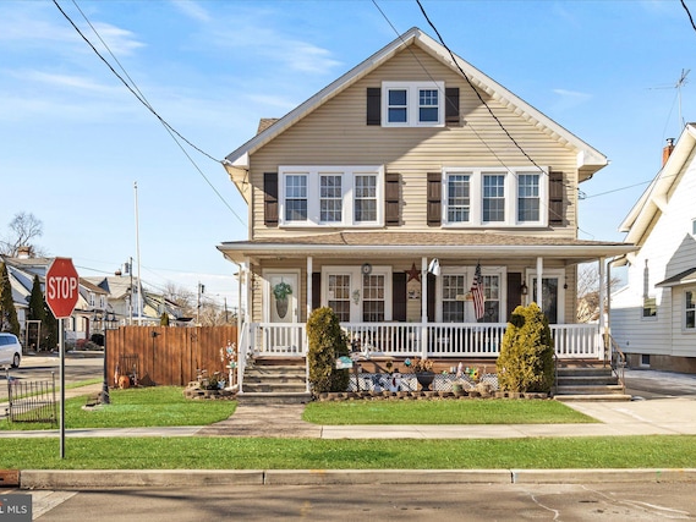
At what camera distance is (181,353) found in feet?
75.6

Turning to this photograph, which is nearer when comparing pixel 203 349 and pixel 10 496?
pixel 10 496

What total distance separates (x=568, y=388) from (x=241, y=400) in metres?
7.89

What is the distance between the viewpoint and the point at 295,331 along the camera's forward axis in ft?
63.3

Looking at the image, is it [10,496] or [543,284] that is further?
[543,284]

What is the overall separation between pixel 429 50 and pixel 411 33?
72 centimetres

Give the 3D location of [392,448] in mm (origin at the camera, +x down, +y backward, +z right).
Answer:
(2787, -11001, 656)

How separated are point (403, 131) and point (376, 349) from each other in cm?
635

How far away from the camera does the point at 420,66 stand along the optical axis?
21.2 metres

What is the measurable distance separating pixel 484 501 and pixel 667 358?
79.1 ft

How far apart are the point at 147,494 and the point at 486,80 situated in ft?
51.9

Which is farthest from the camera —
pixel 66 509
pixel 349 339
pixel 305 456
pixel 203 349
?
pixel 203 349

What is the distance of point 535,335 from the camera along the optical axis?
17400 millimetres

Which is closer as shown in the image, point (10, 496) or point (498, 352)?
point (10, 496)

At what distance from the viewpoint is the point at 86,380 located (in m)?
27.4

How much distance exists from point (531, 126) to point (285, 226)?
24.9ft

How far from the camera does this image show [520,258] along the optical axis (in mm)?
20718

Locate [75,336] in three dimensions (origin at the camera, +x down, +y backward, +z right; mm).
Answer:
(6671, -64644, -23997)

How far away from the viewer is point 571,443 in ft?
37.8

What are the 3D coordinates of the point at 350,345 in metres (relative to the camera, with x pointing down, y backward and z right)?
(2.19, -19.13, 0.06)

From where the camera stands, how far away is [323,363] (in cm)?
1740

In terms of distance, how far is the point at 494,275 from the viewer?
21.2 meters

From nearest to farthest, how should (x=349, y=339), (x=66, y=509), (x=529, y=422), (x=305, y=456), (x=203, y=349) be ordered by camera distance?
(x=66, y=509) → (x=305, y=456) → (x=529, y=422) → (x=349, y=339) → (x=203, y=349)
